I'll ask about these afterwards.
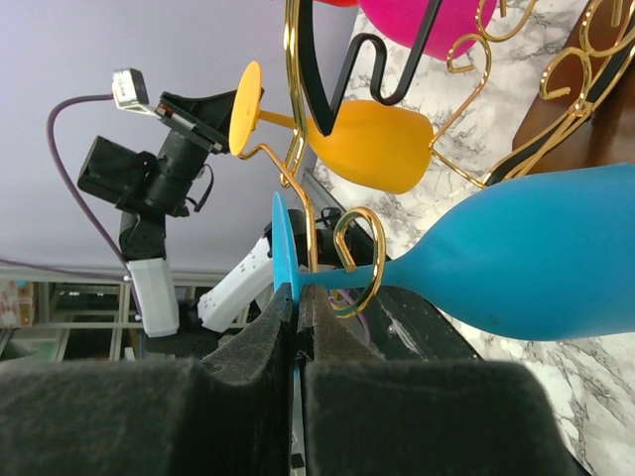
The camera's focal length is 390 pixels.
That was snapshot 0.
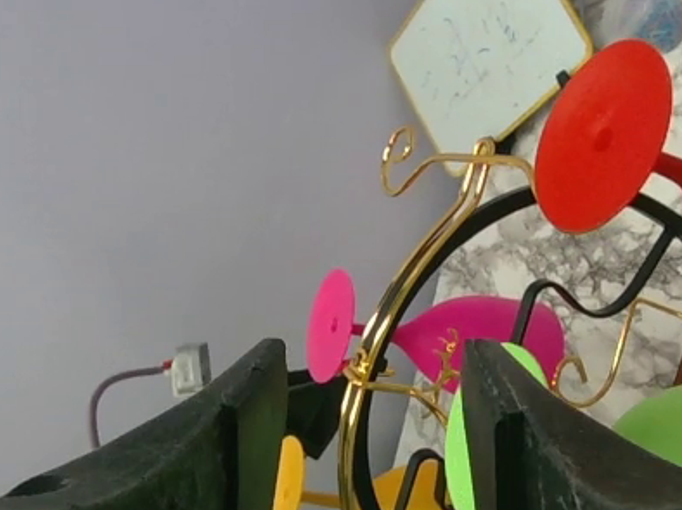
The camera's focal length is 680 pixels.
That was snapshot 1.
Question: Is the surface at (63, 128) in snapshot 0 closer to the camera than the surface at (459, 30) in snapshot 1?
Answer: yep

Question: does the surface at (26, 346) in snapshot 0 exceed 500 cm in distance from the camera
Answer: nope

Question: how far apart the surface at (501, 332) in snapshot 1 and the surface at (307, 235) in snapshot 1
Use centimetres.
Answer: roughly 53.2 cm

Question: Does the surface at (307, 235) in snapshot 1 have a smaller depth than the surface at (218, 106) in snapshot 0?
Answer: nope

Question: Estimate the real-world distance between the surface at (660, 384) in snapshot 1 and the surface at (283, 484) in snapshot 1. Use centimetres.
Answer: roughly 30.9 cm

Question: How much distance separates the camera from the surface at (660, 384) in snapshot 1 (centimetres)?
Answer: roughly 52.7 cm

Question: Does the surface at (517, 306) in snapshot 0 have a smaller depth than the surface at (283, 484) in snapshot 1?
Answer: yep

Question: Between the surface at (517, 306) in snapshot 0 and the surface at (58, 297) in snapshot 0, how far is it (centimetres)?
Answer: roughly 324.0 cm

